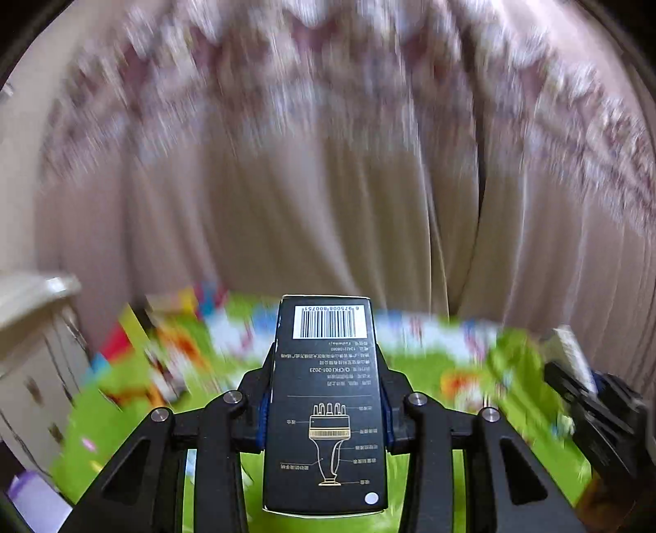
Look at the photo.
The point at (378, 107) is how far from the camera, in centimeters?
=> 44.3 cm
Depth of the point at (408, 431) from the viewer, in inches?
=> 2.7 in
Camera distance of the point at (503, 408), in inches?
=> 14.1 in
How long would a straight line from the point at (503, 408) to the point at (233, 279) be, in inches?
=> 28.7 in
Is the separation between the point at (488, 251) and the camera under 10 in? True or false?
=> False
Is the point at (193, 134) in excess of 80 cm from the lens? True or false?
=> False
